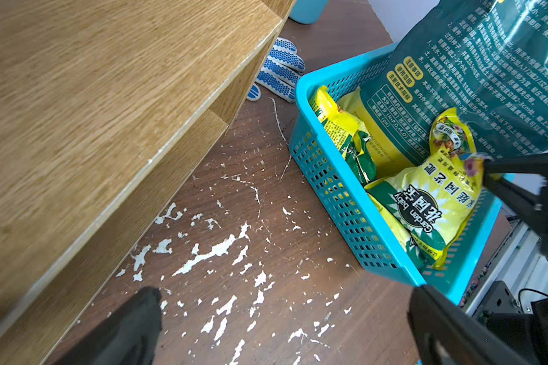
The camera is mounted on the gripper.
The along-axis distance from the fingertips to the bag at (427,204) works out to 0.165 metres.
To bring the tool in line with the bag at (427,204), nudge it right.
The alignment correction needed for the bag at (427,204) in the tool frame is 0.157 metres to the right and 0.087 metres down.
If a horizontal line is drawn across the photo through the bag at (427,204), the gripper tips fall below it.
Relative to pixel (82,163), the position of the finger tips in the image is lower.
